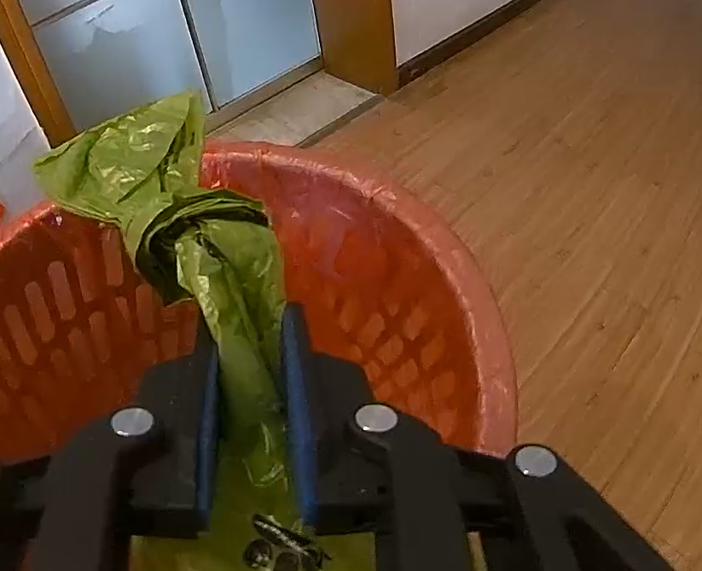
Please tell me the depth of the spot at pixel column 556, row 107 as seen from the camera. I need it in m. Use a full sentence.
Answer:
The spot at pixel column 556, row 107 is at a depth of 1.54 metres.
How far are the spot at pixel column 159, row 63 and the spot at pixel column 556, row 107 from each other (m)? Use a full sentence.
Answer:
The distance of the spot at pixel column 159, row 63 from the spot at pixel column 556, row 107 is about 1.24 metres.
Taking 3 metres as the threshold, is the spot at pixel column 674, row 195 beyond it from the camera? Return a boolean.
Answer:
false
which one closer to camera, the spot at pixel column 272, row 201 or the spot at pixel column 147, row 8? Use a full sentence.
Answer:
Comparing the spot at pixel column 272, row 201 and the spot at pixel column 147, row 8, the smaller distance from the camera belongs to the spot at pixel column 272, row 201.
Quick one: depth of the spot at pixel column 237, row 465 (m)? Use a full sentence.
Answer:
The depth of the spot at pixel column 237, row 465 is 0.10 metres.
